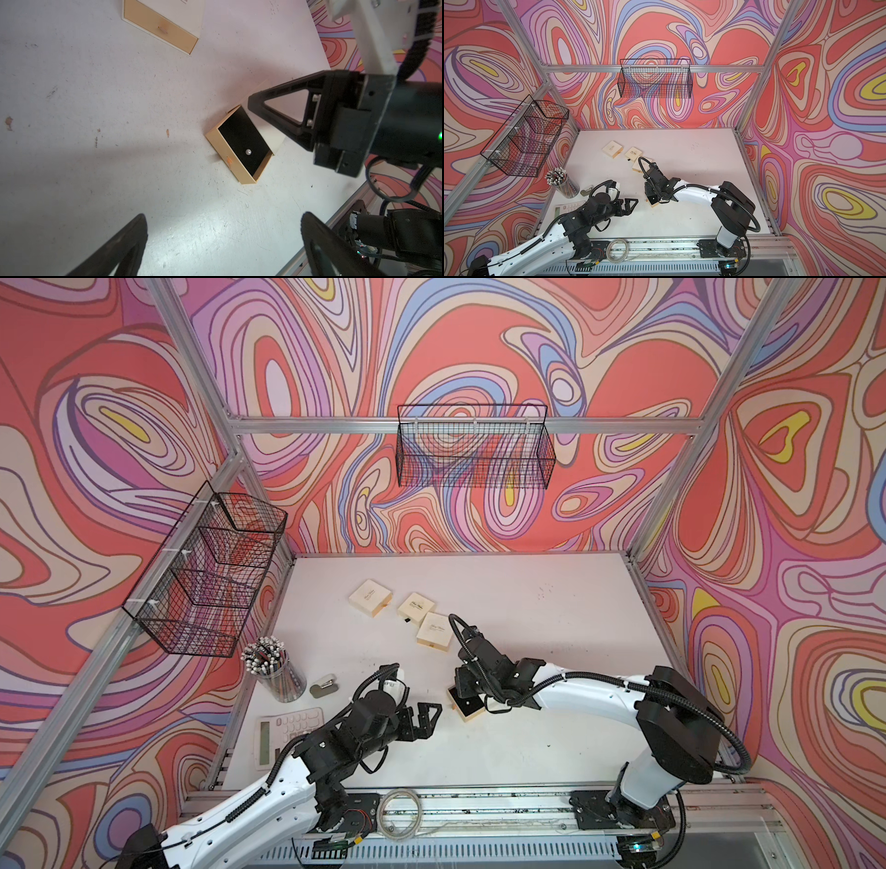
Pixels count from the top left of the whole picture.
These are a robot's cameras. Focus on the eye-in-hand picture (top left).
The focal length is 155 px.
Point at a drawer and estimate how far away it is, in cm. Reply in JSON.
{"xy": [238, 167], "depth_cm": 20.6}
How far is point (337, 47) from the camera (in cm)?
62.5
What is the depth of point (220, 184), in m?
0.212
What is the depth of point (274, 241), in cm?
23.9
